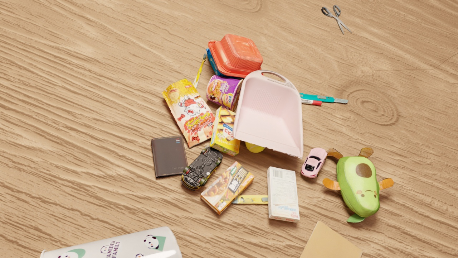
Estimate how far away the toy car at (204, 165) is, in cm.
94.6
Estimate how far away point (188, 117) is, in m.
0.996
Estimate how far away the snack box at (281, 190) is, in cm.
95.0
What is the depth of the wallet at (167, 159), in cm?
95.9
